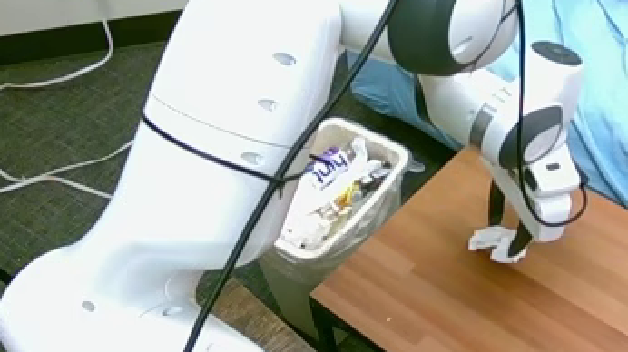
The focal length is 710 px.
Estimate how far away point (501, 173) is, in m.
1.04
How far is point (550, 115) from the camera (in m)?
0.85
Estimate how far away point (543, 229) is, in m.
0.95
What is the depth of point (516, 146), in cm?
83.3
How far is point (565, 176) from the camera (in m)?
0.94
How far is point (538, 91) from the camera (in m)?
0.85
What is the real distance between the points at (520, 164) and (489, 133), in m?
0.06
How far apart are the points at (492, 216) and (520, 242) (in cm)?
8.8
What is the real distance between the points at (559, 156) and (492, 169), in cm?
14.3
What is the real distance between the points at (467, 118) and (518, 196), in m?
0.20
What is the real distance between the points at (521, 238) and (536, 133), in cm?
24.4
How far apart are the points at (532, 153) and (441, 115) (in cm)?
12.2
